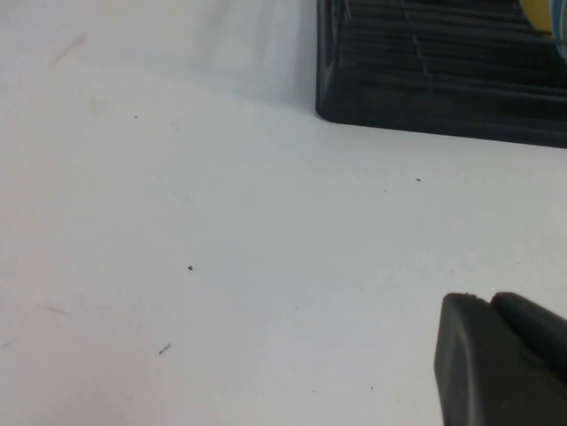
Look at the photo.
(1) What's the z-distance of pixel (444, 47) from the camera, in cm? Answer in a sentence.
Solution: In this image, the depth of pixel (444, 47) is roughly 44.5 cm.
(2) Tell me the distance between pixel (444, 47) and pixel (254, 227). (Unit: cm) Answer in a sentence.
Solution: In the real scene, pixel (444, 47) and pixel (254, 227) are separated by 24.3 cm, point to point.
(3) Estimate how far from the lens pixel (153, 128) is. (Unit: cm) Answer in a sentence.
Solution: The distance between the lens and pixel (153, 128) is 38.2 cm.
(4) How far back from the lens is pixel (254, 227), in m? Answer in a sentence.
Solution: From the lens, pixel (254, 227) is about 0.319 m away.
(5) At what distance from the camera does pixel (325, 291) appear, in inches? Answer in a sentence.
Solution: From the lens, pixel (325, 291) is about 11.4 in away.
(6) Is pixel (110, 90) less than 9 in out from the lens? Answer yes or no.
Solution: no
